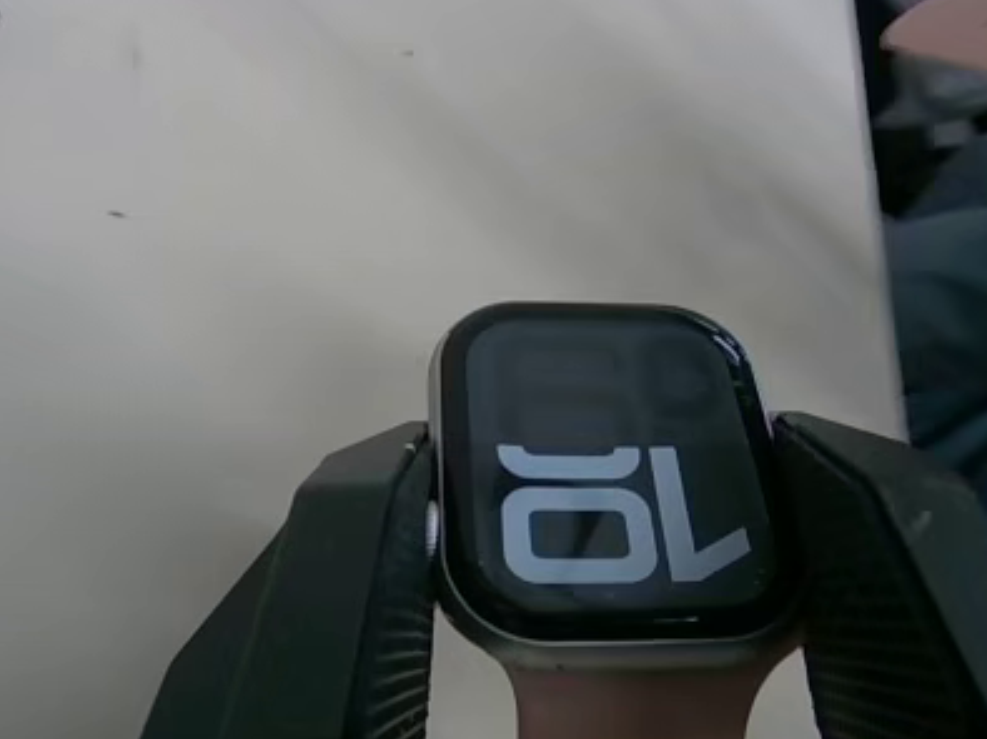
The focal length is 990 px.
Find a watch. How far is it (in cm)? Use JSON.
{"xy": [620, 557], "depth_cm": 9.0}
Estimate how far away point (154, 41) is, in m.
0.166
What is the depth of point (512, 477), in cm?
9.6
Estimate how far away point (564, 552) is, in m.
0.090
